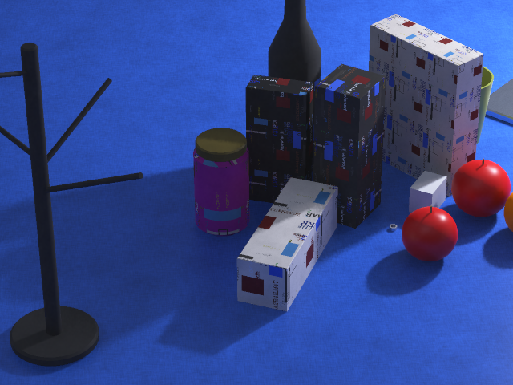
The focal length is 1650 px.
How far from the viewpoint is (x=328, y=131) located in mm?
2246

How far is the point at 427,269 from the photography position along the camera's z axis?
222.0cm

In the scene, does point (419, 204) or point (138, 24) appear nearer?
point (419, 204)

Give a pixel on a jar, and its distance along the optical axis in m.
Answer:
[221,181], 2.234 m

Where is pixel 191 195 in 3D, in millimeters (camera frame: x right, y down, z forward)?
(-94, 4, 2379)

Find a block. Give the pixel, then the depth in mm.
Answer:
(427, 191), 2311 mm

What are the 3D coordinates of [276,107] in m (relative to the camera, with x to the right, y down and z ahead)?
(0.027, -0.117, 2.273)

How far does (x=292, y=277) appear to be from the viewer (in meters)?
2.134

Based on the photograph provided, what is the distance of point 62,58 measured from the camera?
273.2cm

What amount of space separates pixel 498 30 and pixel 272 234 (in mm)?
820

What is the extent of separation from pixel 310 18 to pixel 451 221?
0.747 metres

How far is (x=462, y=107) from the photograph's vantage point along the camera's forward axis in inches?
90.68

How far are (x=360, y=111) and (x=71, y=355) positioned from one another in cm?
50.6

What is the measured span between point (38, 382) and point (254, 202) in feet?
1.587

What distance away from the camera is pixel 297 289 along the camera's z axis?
2.172 meters

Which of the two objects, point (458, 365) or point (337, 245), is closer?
point (458, 365)

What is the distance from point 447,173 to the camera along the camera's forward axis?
2.355 metres

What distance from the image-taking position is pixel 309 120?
2.288 m
